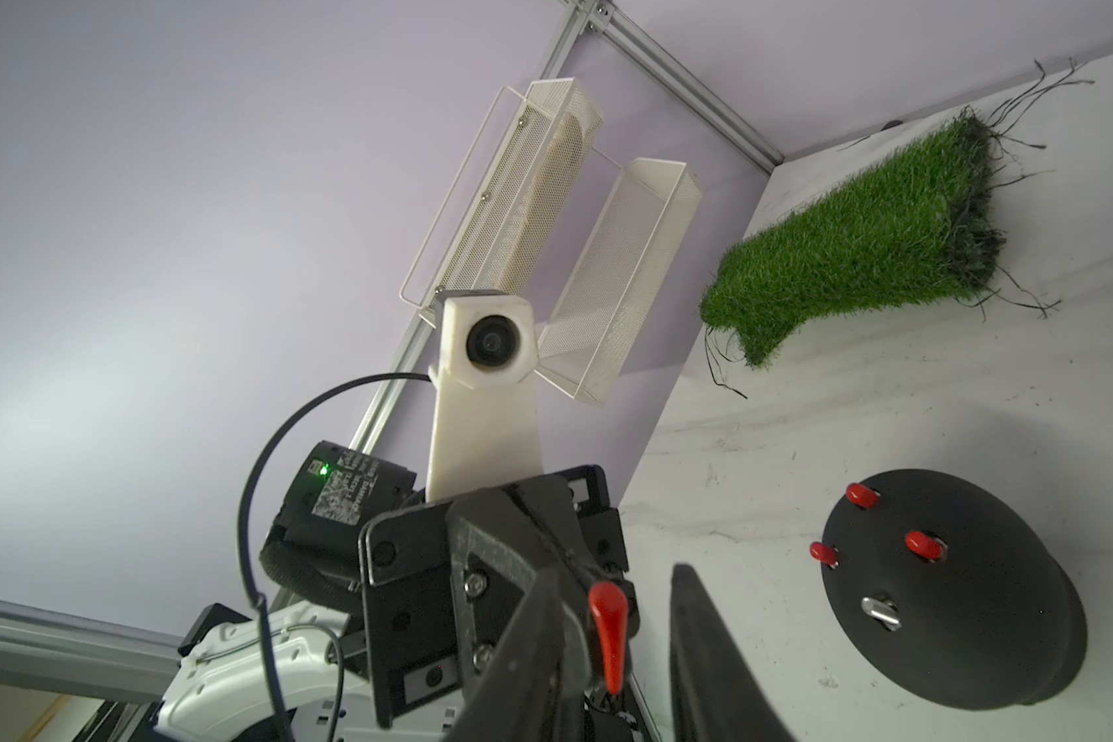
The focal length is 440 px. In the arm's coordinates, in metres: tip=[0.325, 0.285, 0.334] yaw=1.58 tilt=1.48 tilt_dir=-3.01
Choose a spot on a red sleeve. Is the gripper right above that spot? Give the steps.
Red sleeve: pixel (609, 626)
Going straight down, the gripper lands: below the picture
Gap right in the picture ≈ -0.009 m
Gap up in the picture ≈ -0.002 m
Picture right, in the arm's axes = (cos(yaw), sin(yaw)) = (cos(1.58), sin(1.58)) = (-0.009, 1.000)
Picture up, in the arm's axes = (-sin(yaw), cos(yaw)) = (-1.000, -0.009)
Move = gap right × picture right + gap up × picture up = -0.009 × (-0.009, 1.000) + (-0.002) × (-1.000, -0.009) = (0.002, -0.009) m
New position = tip + move = (0.325, 0.285) + (0.002, -0.009) = (0.327, 0.276) m
Length of the move = √(0.002² + (-0.009)²) = 0.009 m
Lined up (within 0.02 m)? 0.009 < 0.02, so yes
